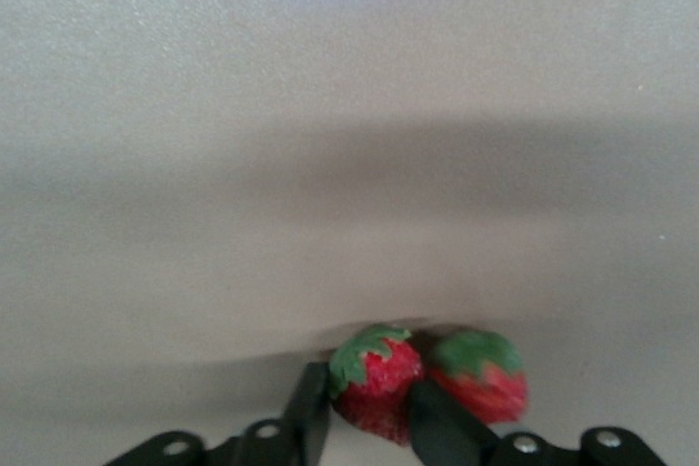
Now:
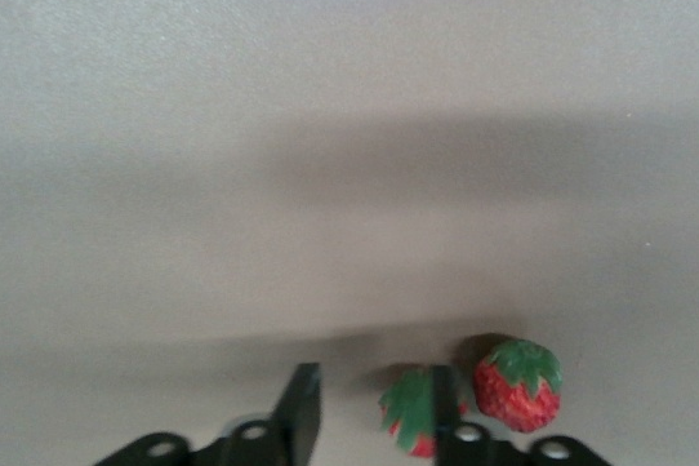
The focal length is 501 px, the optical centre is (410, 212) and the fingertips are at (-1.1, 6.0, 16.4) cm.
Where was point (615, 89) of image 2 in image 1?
[618, 96]
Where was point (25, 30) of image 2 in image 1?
out of view
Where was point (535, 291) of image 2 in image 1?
[531, 303]
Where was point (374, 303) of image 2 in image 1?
[361, 312]
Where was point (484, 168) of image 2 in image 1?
[475, 172]
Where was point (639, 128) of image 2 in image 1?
[641, 136]
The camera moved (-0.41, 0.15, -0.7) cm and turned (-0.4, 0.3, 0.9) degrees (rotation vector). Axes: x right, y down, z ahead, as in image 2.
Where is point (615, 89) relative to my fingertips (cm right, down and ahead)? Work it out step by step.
In image 1: (618, 96)
Lens distortion: small
Without the rotation = (618, 96) rotated by (0.4, -0.3, -0.9) degrees = (613, 89)
Shift in x = 613 - 615 = -2 px, too small to triangulate
Depth ≈ 17.2 cm
Right of the camera = (x - centre x) * depth / focal length = (615 - 410) * 17.2 / 501 = 7.0 cm
Down from the camera = (y - centre y) * depth / focal length = (89 - 212) * 17.2 / 501 = -4.2 cm
Offset = (right, down, depth) - fingertips = (7.0, -4.2, 17.2) - (-1.1, 6.0, 16.4) = (8.1, -10.2, 0.8) cm
If I closed now, would that point be between the fingertips? no
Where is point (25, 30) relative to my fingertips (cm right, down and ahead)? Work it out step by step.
In image 1: out of view, so can't triangulate
Depth ≈ 14.8 cm
Right of the camera = (x - centre x) * depth / focal length = (25 - 410) * 14.8 / 501 = -11.4 cm
Down from the camera = (y - centre y) * depth / focal length = (30 - 212) * 14.8 / 501 = -5.4 cm
Offset = (right, down, depth) - fingertips = (-11.4, -5.4, 14.8) - (-1.1, 6.0, 16.4) = (-10.3, -11.4, -1.6) cm
If I closed now, would that point be between the fingertips? no
